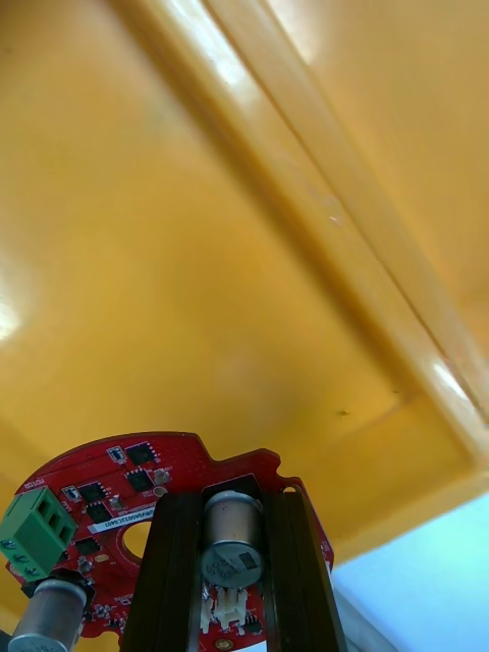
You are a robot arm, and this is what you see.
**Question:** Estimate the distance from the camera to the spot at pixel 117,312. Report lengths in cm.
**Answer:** 23.4 cm, roughly.

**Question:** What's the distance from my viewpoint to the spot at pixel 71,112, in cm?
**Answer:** I'd estimate 19.4 cm.

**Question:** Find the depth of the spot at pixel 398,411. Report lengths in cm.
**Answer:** 25.9 cm.

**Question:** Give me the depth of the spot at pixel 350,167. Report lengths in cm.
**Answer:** Roughly 14.6 cm from the viewpoint.

